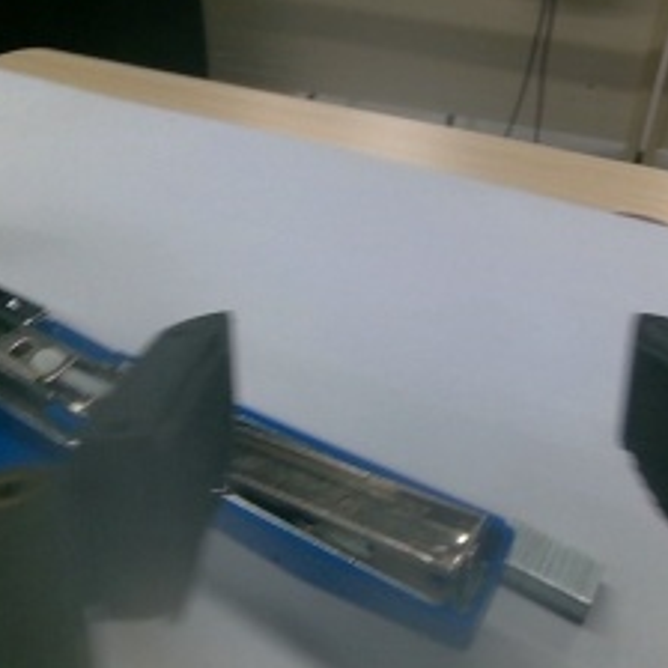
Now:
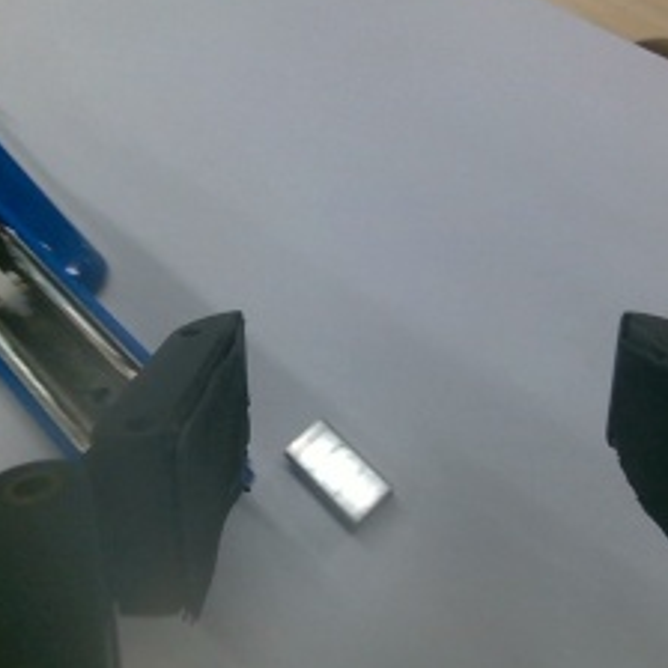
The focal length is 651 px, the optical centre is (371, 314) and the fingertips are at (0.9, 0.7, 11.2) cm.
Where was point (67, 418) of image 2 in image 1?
[332, 547]
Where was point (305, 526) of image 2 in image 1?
[538, 631]
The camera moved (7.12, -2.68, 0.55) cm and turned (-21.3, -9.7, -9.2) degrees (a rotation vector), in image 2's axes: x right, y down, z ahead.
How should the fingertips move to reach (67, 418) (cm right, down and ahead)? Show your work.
Match in image 1: (332, 547)
Lens distortion: small
With the camera's turn undone = (332, 547) rotated by (21.3, 9.7, 9.2) degrees = (427, 296)
Disparity in x = 427 - 67 = 360 px
Pixels from centre = 427 - 371 = 56 px
Depth = (focal length · move right - pixels from centre · move ahead) / disparity = (651 · 7.12 - 56 · 0.55) / 360 = (4635.12 - 30.8) / 360 = 4604.32 / 360 = 12.8 cm
Right of the camera = (x - centre x) · depth / focal length = (67 - 371) · 12.8 / 651 = -6.0 cm
Down from the camera = (y - centre y) · depth / focal length = (418 - 314) · 12.8 / 651 = 2.0 cm
Offset = (right, down, depth) - fingertips = (-6.0, 2.0, 12.8) - (0.9, 0.7, 11.2) = (-6.9, 1.3, 1.6) cm
Is that point where the fingertips would close? no
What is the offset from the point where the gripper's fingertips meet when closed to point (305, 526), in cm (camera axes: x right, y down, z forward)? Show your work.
Match in image 1: (538, 631)
Lens distortion: small
With the camera's turn undone = (538, 631) rotated by (21.3, 9.7, 9.2) degrees = (605, 405)
Disparity in x = 605 - 305 = 300 px
Pixels from centre = 605 - 371 = 234 px
Depth = (focal length · move right - pixels from centre · move ahead) / disparity = (651 · 7.12 - 234 · 0.55) / 300 = (4635.12 - 128.7) / 300 = 4506.42 / 300 = 15.0 cm
Right of the camera = (x - centre x) · depth / focal length = (305 - 371) · 15.0 / 651 = -1.5 cm
Down from the camera = (y - centre y) · depth / focal length = (526 - 314) · 15.0 / 651 = 4.9 cm
Offset = (right, down, depth) - fingertips = (-1.5, 4.9, 15.0) - (0.9, 0.7, 11.2) = (-2.4, 4.2, 3.8) cm
Is that point where the fingertips would close? no
